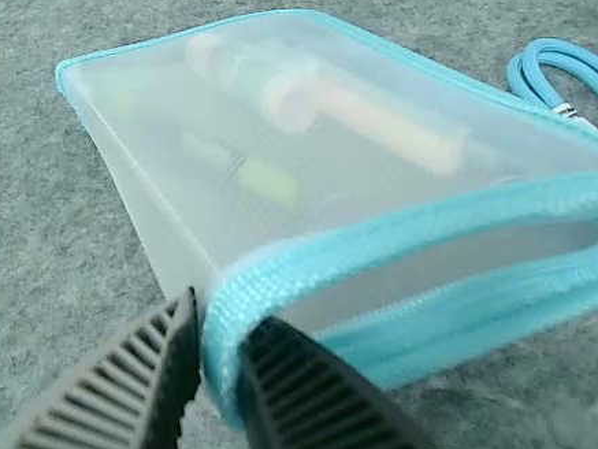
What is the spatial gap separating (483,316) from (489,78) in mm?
159

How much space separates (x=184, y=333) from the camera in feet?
0.368

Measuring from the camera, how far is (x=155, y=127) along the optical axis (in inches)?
7.76

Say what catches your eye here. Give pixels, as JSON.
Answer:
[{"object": "zipper pouch", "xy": [312, 106]}]

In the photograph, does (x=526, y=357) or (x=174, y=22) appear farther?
(x=174, y=22)

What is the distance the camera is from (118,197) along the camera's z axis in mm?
255

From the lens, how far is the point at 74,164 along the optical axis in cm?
26.8

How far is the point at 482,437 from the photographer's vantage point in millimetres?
188

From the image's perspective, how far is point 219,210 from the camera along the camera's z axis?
0.528 feet

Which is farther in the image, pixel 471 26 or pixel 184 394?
pixel 471 26

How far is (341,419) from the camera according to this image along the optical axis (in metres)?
0.092

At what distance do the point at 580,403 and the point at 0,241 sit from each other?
0.218 m

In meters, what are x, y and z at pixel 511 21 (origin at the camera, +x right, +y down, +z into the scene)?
(0.098, -0.094, 0.289)

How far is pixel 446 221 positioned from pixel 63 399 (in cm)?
7.3

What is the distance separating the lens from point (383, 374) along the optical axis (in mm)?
141

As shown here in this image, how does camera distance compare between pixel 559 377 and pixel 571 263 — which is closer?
pixel 571 263

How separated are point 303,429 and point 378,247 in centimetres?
3.6

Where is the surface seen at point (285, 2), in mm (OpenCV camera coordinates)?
(-7, -115, 316)
